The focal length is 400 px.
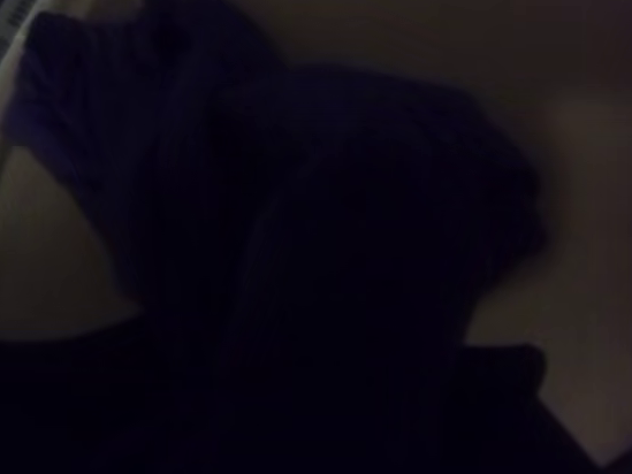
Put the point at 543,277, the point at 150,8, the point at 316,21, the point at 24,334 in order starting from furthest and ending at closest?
the point at 24,334 > the point at 150,8 > the point at 316,21 > the point at 543,277

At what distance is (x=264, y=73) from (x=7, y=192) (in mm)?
440

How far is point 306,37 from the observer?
9.95 inches

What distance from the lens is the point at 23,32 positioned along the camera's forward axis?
0.53m

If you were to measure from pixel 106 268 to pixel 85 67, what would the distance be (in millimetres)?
202

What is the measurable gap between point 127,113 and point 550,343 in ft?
1.11

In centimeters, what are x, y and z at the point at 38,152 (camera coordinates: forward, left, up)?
(33.8, 29.3, 8.4)

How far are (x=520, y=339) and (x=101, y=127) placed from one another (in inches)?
13.56

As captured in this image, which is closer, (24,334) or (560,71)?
(560,71)

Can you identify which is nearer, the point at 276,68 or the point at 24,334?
the point at 276,68

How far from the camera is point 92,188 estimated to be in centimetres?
29.9

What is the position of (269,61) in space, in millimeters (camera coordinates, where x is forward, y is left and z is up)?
(221, 26, 106)

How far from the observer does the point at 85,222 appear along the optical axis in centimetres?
31.8

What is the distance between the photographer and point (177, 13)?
27.3 centimetres

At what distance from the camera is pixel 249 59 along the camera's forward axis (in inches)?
7.93

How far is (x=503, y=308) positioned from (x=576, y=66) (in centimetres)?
14.1

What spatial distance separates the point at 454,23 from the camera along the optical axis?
0.691 ft

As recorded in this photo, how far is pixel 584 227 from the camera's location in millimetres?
167

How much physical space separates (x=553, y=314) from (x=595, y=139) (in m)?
0.09

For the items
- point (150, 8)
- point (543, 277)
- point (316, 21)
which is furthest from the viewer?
point (150, 8)

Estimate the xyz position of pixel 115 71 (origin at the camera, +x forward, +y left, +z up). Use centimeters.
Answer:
(30.2, 17.9, 14.8)

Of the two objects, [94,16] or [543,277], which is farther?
[94,16]

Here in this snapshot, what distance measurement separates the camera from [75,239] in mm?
321
